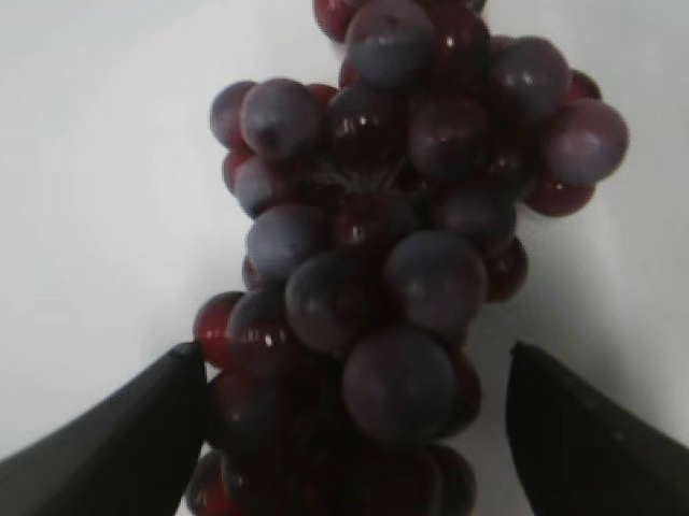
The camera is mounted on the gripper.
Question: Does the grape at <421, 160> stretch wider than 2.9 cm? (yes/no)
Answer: No

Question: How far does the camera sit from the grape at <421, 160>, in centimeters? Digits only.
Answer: 10

